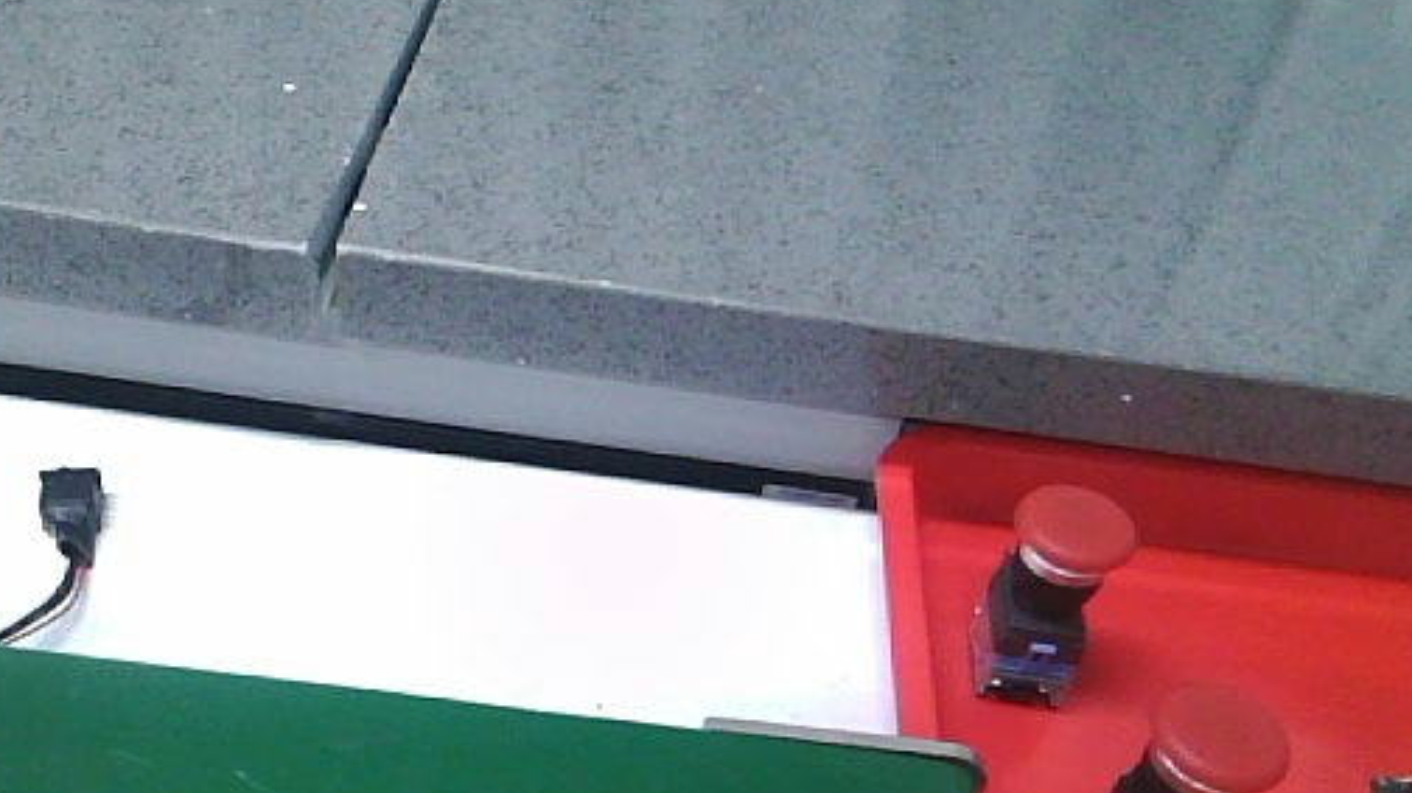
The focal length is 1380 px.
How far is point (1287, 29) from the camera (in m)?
0.695
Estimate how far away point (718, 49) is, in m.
0.621
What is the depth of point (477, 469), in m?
0.551
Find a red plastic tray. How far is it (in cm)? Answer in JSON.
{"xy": [1320, 595], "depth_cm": 53.8}
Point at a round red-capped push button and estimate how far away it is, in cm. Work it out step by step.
Pixel: (1220, 749)
Edge pixels: (1153, 738), (1287, 748)
Apparent span = sqrt((1287 - 1153)^2 + (748 - 738)^2) = 134 px
Actual span ≈ 3.6 cm
Distance = focal length * actual span / apparent span = 1380 * 3.6 / 134 = 37.1 cm
